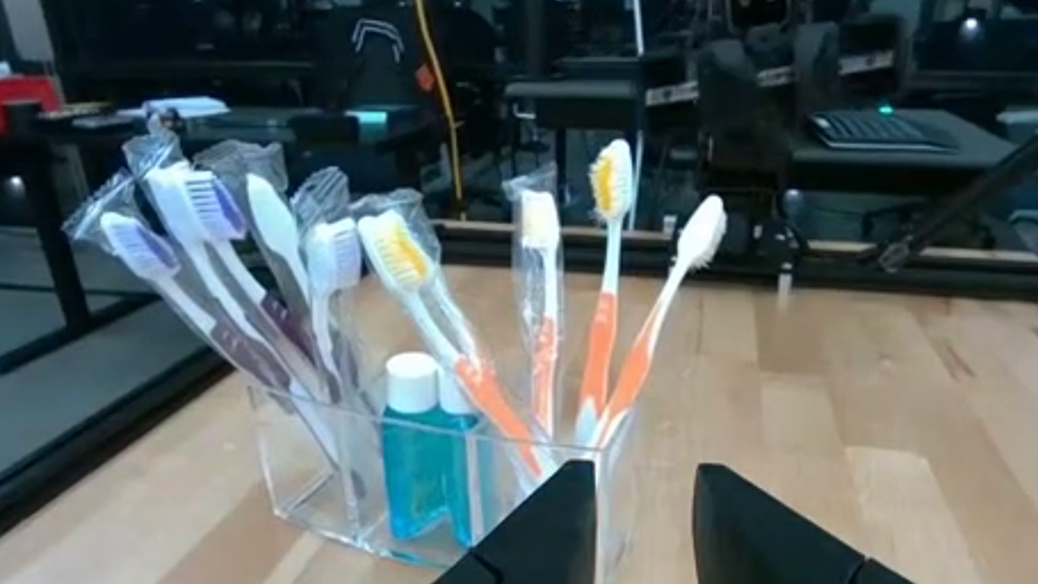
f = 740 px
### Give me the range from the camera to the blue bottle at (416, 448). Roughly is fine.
33 centimeters.

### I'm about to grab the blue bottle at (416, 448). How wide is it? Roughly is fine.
3 centimeters.

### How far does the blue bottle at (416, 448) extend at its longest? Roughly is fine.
9 centimeters.

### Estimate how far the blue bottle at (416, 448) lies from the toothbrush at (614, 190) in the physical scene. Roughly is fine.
14 centimeters.

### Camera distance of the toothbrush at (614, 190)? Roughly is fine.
31 centimeters.

